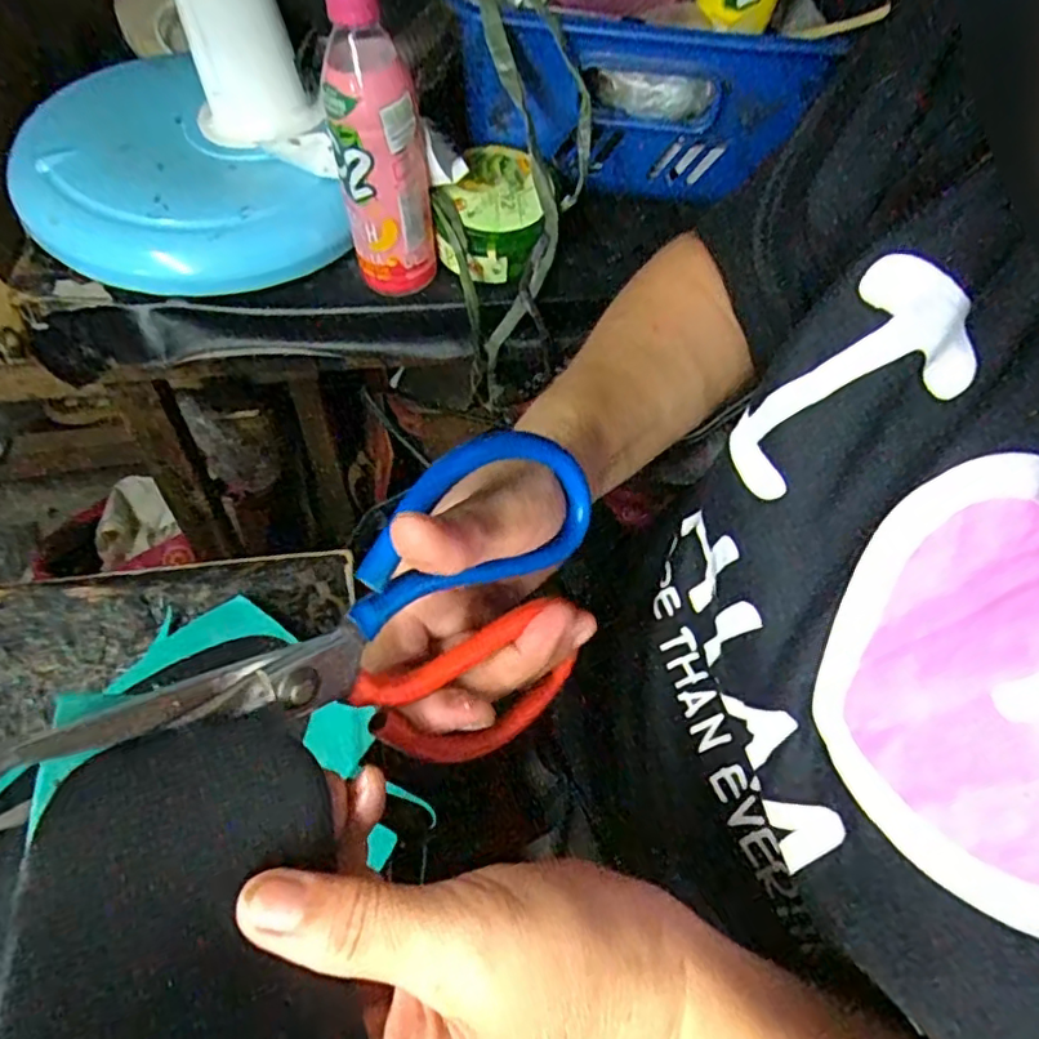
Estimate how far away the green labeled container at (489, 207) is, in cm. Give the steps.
Opposite edges: (489, 144), (489, 285)
Actual size ≈ 11.5 cm
Apparent size = 285 - 144 = 141 px
Focal length ≈ 720 px
Depth = focal length · actual size / apparent size = 720 · 11.5 / 141 = 58.7 cm
